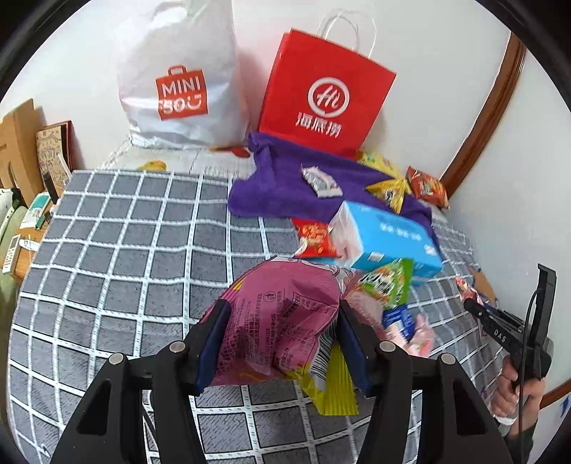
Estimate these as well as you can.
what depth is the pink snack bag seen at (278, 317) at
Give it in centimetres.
9.1
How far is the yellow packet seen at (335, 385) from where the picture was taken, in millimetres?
88
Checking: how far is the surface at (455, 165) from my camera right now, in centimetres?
56.9
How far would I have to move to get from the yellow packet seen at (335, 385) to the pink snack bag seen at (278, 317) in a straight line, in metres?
0.045
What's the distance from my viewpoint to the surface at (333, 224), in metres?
0.286
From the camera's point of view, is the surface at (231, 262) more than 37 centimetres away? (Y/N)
N
